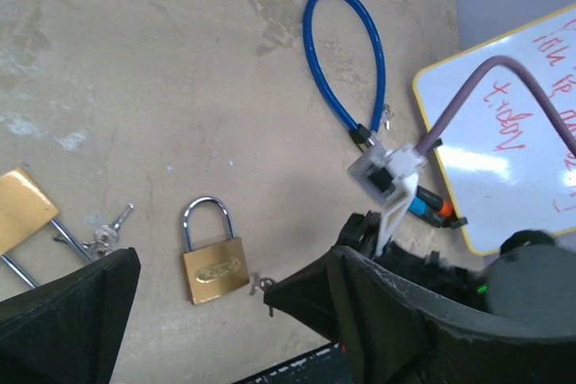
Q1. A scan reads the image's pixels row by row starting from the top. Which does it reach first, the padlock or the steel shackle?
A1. The steel shackle.

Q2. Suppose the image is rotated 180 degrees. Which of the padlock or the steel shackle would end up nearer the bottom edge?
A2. The steel shackle.

